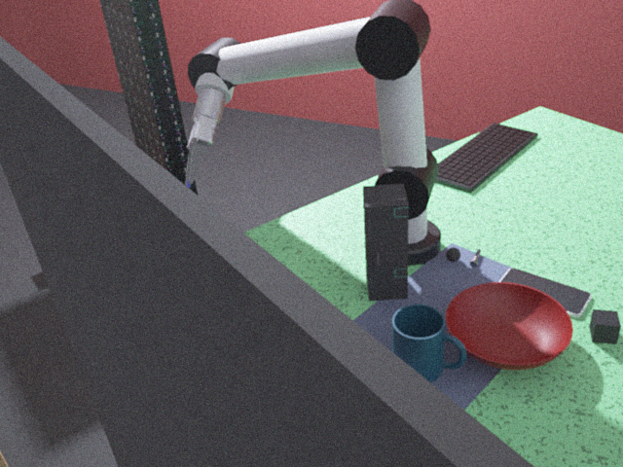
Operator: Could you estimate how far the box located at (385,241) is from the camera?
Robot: 106.1 cm
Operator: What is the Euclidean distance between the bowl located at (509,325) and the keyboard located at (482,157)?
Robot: 59.9 cm
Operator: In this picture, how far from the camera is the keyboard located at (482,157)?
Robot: 152.9 cm
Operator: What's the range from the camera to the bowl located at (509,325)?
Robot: 104.3 cm
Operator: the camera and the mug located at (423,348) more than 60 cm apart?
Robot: Yes
